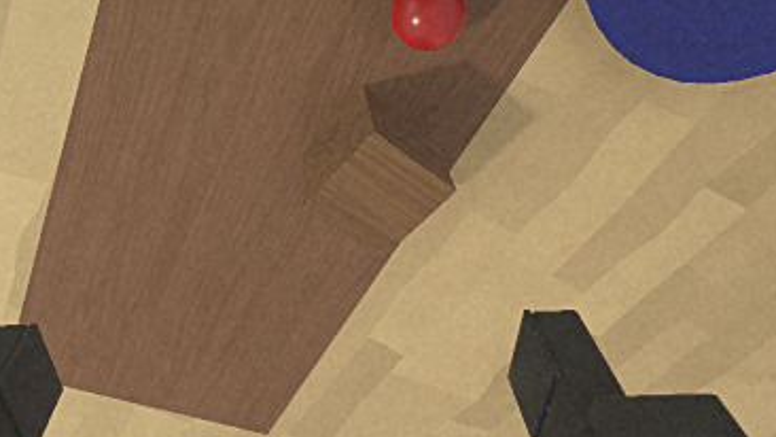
The in-plane displacement between the gripper axis and the ball at column 429, row 15 amounts to 6.5 centimeters right and 2.3 centimeters up.
As far as I can tell, the ball at column 429, row 15 is 26.2 centimeters from the camera.
In this image, point column 418, row 242 sits on the gripper's right.
